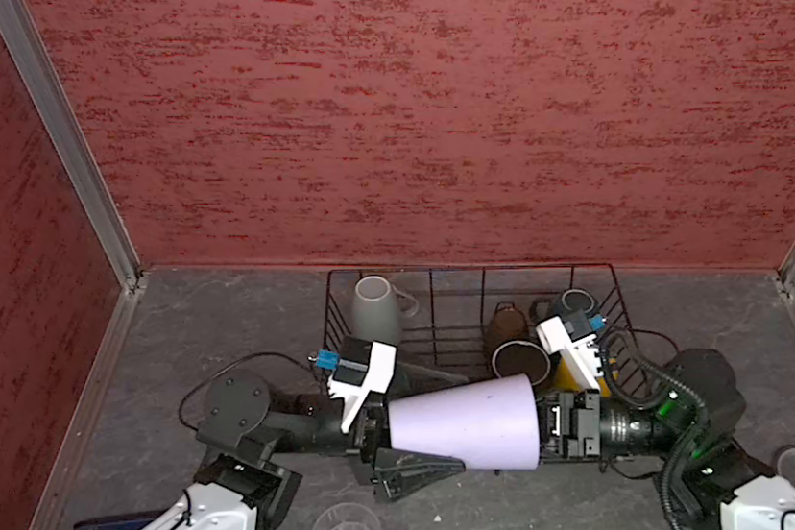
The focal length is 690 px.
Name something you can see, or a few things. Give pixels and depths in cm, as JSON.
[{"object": "olive green glass cup", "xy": [507, 321], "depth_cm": 104.0}]
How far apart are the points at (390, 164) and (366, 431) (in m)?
0.593
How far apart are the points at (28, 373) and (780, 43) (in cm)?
113.3
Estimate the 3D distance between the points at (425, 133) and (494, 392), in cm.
56.0
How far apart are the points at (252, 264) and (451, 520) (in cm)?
61.0
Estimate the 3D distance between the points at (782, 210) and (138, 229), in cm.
110.5
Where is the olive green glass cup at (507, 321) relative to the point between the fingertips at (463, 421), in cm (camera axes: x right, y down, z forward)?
8.4, -10.2, 39.6
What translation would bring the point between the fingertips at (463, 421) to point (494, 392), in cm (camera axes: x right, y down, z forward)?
2.8, -2.8, -2.0
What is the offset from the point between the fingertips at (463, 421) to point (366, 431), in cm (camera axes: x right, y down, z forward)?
-8.8, 0.7, -2.1
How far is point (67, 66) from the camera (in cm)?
97.9
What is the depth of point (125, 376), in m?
1.102
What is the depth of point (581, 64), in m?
0.967
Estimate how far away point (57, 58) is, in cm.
97.0
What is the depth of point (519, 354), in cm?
96.9
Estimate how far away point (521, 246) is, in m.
1.237
